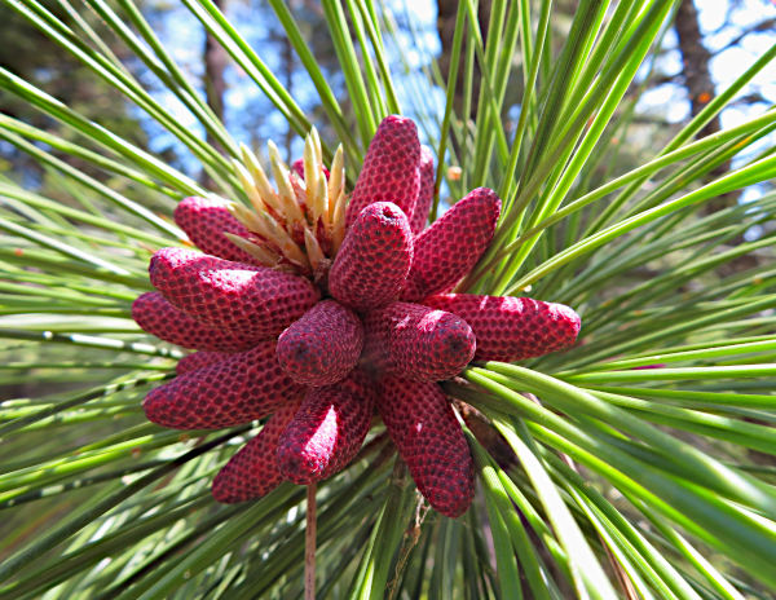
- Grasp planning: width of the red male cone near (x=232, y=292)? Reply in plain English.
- 1.0 cm or so.
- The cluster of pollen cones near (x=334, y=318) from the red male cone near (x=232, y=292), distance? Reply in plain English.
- I'd say 1.6 cm.
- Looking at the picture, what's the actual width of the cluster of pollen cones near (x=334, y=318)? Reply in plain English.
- The cluster of pollen cones near (x=334, y=318): about 7.0 cm.
